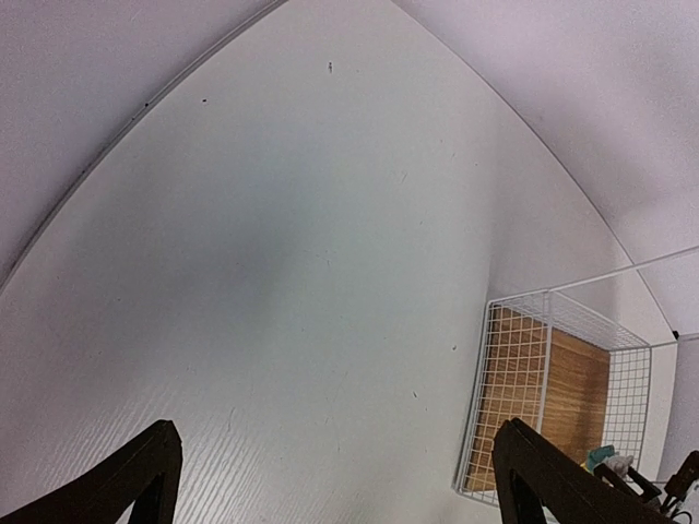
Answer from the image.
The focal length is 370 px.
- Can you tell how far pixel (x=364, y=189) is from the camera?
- Roughly 32.9 centimetres.
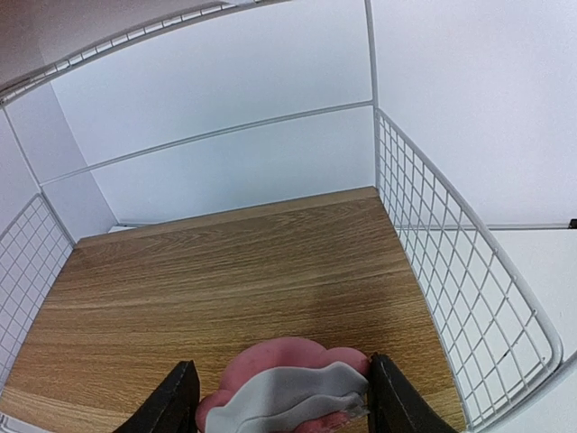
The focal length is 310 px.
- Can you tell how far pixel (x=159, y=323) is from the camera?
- Roughly 17.4 centimetres.
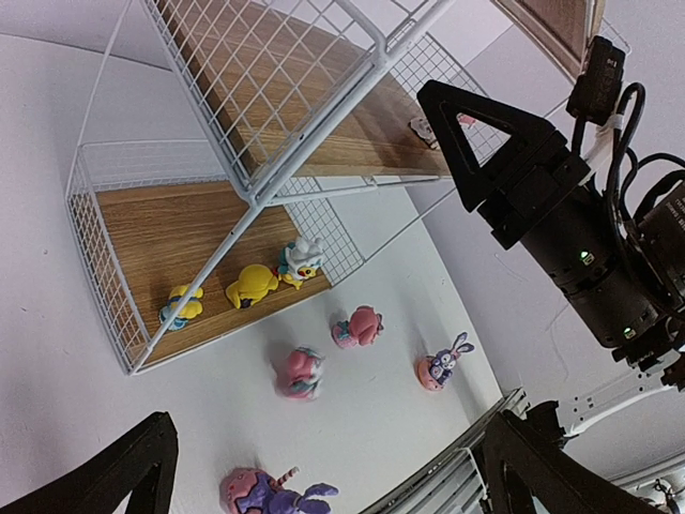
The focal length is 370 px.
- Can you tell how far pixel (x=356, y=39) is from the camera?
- Roughly 66.9 centimetres.
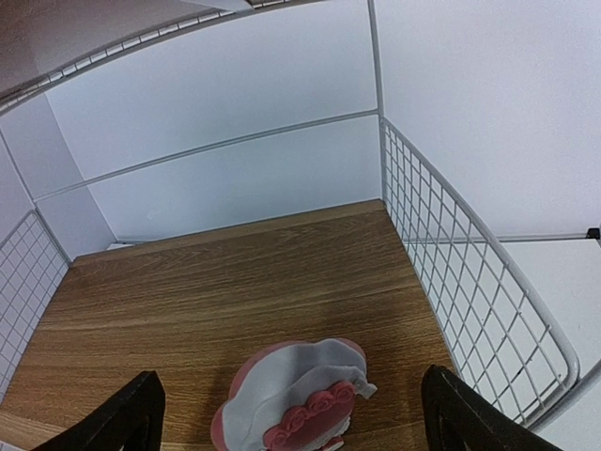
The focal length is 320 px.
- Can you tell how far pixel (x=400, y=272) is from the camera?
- Roughly 18.2 centimetres.
